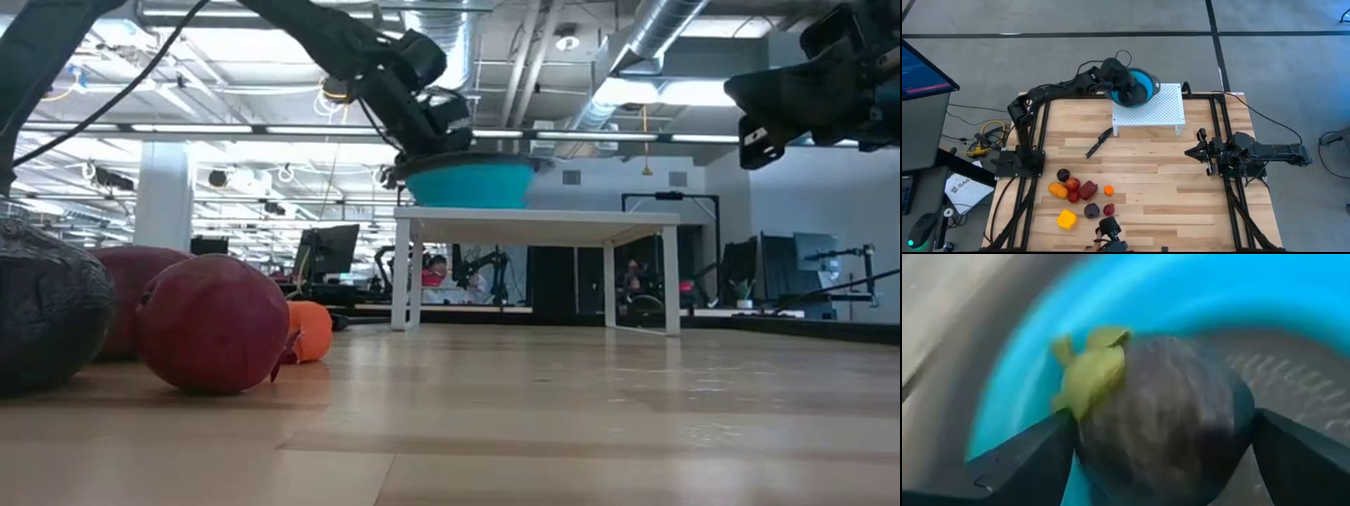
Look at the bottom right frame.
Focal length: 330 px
Q: How wide is the green leaf seen at [1093, 378] from the gripper's point of view?
A: From the image, the width of the green leaf seen at [1093, 378] is estimated at 2.3 centimetres.
